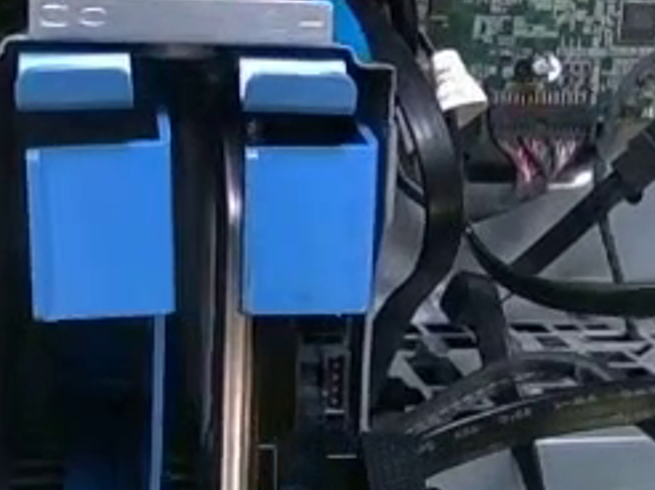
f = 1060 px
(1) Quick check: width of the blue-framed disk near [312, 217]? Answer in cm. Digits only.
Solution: 2
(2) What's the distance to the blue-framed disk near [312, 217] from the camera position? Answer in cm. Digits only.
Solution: 16
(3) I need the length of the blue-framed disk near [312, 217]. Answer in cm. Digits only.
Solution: 4
